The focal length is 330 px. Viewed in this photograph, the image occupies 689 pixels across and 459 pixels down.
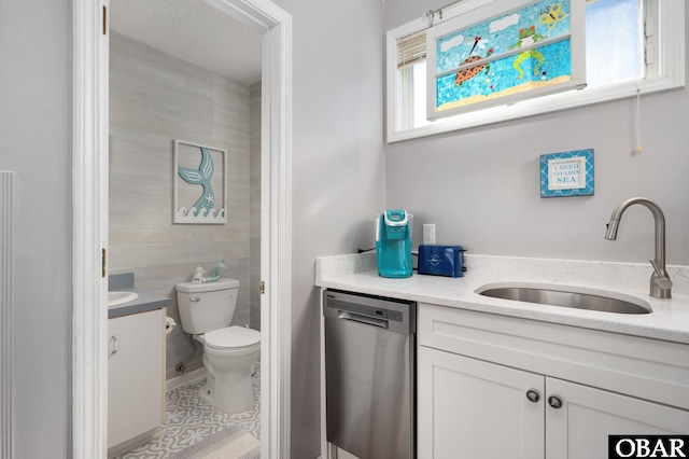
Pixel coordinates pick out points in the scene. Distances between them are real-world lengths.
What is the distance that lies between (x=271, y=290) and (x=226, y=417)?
1.24 m

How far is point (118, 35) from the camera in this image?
230 cm

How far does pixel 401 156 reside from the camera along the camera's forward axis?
6.74 feet

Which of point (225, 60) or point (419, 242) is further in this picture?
point (225, 60)

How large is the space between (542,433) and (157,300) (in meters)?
1.94

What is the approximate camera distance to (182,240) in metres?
2.63

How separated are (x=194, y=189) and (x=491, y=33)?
7.74 ft

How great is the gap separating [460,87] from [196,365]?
284 centimetres

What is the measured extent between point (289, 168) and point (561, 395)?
131 cm

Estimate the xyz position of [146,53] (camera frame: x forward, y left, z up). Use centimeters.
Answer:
(245, 148, 132)

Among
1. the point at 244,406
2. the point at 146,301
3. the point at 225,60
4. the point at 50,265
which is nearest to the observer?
the point at 50,265

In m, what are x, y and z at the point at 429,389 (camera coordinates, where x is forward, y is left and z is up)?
(1.27, -0.33, -0.62)

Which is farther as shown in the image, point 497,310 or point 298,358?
point 298,358

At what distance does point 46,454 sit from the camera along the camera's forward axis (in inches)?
33.5

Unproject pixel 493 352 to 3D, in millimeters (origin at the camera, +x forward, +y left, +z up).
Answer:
(1126, -514, -425)

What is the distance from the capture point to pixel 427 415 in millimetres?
1271

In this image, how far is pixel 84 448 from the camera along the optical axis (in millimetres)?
889

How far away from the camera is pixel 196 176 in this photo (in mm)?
2727

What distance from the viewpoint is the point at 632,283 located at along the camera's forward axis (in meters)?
1.34

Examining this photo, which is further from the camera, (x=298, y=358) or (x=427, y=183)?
(x=427, y=183)

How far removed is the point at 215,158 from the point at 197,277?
41.3 inches

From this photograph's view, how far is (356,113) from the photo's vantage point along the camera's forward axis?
191 cm

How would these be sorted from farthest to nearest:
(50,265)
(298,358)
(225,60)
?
1. (225,60)
2. (298,358)
3. (50,265)
